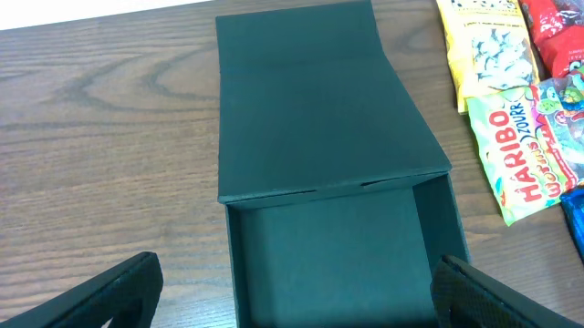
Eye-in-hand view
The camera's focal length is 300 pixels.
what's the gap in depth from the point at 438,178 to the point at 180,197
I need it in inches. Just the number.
2.0

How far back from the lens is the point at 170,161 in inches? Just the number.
13.0

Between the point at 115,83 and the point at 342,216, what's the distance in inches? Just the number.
12.1

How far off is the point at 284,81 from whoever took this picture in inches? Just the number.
13.3

